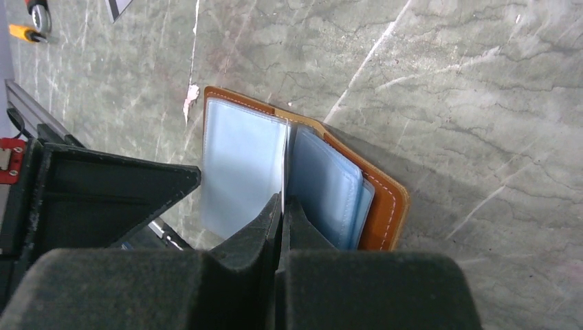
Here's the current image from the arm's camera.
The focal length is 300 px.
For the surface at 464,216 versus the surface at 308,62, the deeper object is the surface at 308,62.
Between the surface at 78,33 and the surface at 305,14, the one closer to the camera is the surface at 305,14.
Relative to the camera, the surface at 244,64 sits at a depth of 18 cm.
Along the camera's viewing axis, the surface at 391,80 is 13 cm out.
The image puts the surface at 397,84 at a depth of 13 cm.
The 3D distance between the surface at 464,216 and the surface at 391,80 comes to 6 cm.
